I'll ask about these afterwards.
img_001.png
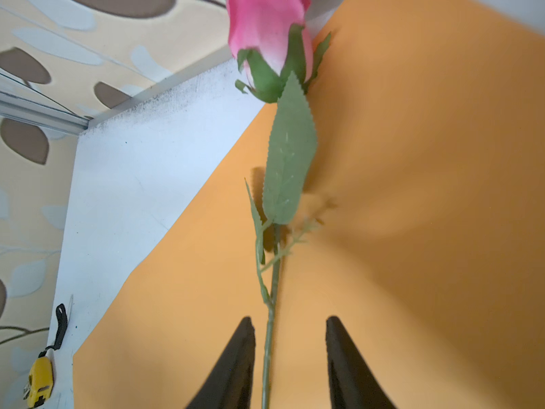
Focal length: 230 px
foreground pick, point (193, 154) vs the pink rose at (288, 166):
the pink rose at (288, 166)
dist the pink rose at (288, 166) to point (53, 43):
33.8 centimetres
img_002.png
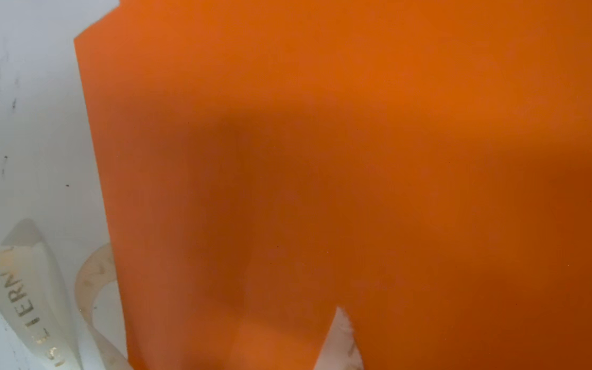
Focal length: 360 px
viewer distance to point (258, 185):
11.5 centimetres
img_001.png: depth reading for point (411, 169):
10.1 centimetres
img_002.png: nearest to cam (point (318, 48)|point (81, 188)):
point (318, 48)
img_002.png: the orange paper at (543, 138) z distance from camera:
7.1 centimetres
